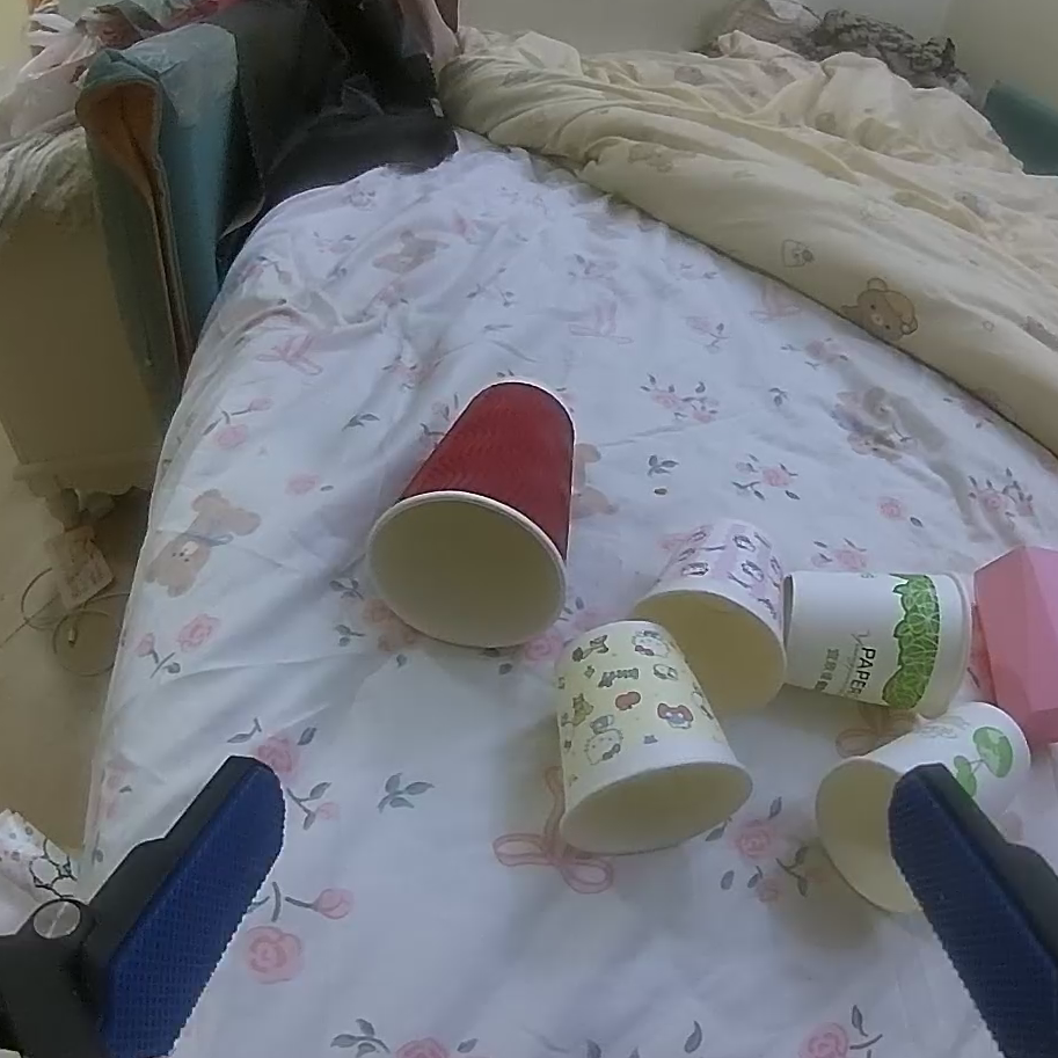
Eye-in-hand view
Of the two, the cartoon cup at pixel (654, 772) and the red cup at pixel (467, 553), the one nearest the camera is the cartoon cup.
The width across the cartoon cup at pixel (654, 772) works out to 6 centimeters.
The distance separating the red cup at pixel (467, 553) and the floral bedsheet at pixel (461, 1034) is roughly 18 centimeters.
